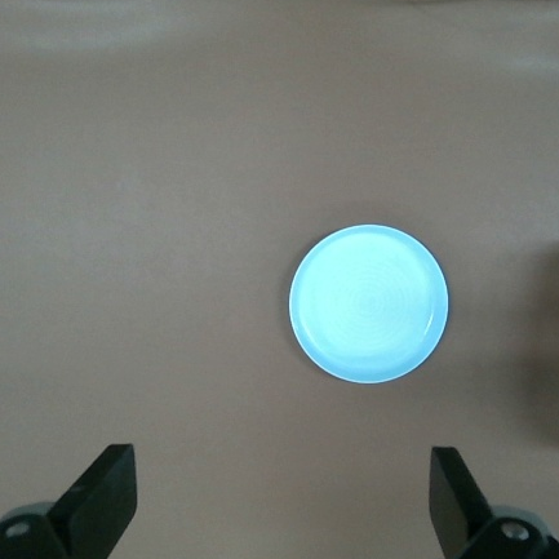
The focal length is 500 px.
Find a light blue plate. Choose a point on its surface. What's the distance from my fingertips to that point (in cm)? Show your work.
Where the fingertips would meet: at (282, 474), depth ≈ 16.4 cm
Light blue plate: at (368, 293), depth ≈ 60.0 cm
Forward = object depth - fingertip depth = 60.0 - 16.4 = 43.6 cm
Right of the fingertips ≈ 7.6 cm
Down from the fingertips ≈ -5.3 cm
Distance = √(forward² + right² + down²) = √(43.6² + 7.6² + (-5.3)²) = 44.6 cm
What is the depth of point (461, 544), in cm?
11.9
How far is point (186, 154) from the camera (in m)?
0.595
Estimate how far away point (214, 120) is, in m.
0.594
